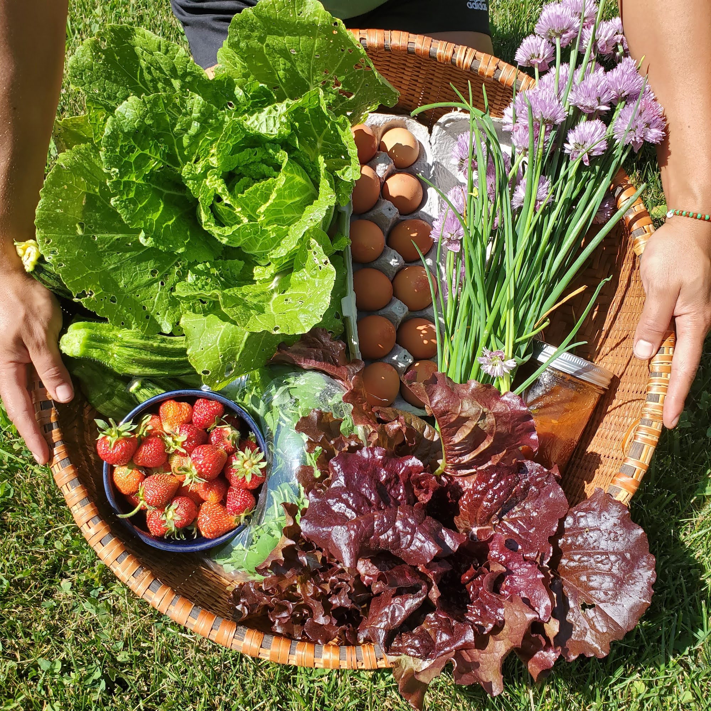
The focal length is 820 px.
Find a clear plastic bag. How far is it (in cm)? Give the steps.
Pixel: (283, 455)
Edge pixels: (241, 581), (298, 369)
Apparent span = √((298 − 241)² + (581 − 369)²) = 220 px
Real span ≈ 21.2 cm
Distance from the camera = focal length × real span / apparent span = 820 × 21.2 / 220 = 79.0 cm
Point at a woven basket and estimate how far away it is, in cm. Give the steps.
Pixel: (588, 468)
Edge pixels: (131, 587), (638, 204)
Apparent span = √((638 − 131)² + (587 − 204)²) = 635 px
Real span ≈ 62.3 cm
Distance from the camera = focal length × real span / apparent span = 820 × 62.3 / 635 = 80.5 cm
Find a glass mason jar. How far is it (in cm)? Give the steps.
Pixel: (562, 402)
Edge pixels: (549, 468), (571, 354)
Apparent span = √((571 − 549)² + (468 − 354)²) = 116 px
Real span ≈ 11.2 cm
Distance from the camera = focal length × real span / apparent span = 820 × 11.2 / 116 = 79.2 cm
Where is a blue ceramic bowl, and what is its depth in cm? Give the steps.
Pixel: (126, 508)
Edge pixels: (153, 546), (200, 390)
Apparent span = √((200 − 153)² + (546 − 390)²) = 163 px
Real span ≈ 15.5 cm
Distance from the camera = focal length × real span / apparent span = 820 × 15.5 / 163 = 78.0 cm
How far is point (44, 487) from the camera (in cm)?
95.2
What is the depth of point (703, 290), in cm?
74.2
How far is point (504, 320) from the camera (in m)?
0.76
